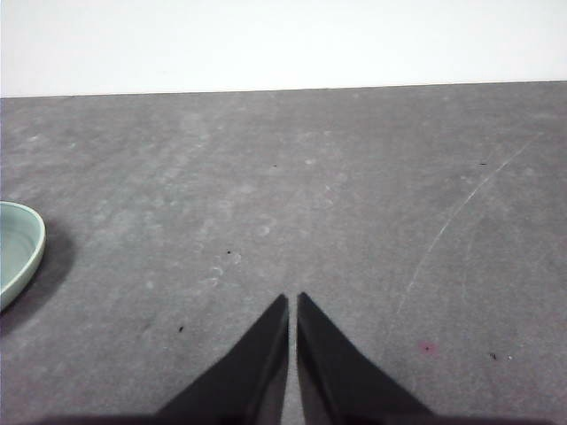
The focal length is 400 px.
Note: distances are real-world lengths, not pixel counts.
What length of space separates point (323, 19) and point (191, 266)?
1.548ft

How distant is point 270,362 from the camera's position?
0.084 metres

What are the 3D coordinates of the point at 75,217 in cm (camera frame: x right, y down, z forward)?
(-21.0, 0.6, 39.2)

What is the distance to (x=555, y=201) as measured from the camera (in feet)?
1.194

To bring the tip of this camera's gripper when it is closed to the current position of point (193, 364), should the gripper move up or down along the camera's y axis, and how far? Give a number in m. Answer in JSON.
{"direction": "down", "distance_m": 0.064}

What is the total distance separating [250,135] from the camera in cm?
53.4

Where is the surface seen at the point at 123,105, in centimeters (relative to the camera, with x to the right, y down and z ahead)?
(-27.7, -17.6, 66.7)

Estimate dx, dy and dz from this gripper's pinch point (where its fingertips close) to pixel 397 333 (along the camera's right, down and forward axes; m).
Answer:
(0.067, 0.048, 0.131)

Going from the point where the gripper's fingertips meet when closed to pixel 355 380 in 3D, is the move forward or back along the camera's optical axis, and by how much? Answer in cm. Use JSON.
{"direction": "back", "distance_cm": 4.8}

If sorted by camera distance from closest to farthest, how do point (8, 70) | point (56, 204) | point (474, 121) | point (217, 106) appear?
point (56, 204) → point (474, 121) → point (217, 106) → point (8, 70)

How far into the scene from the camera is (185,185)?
16.96 inches

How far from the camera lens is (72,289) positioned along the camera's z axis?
306 mm

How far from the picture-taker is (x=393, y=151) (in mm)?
467

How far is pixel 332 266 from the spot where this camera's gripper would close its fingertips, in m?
0.190

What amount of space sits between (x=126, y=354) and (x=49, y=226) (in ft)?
0.639

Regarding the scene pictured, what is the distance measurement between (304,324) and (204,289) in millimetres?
212

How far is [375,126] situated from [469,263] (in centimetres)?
27.7

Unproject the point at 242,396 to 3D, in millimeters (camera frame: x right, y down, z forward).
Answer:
(-9, 33, 71)

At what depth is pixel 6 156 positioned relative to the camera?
527mm

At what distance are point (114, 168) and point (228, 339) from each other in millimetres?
306

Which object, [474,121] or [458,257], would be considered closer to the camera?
[458,257]

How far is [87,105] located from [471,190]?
2.019ft

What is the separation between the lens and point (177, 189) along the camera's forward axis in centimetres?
42.6

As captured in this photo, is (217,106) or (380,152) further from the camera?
(217,106)

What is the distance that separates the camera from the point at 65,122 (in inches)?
24.34

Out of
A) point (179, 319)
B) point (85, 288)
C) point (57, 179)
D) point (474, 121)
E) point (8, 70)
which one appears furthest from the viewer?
point (8, 70)
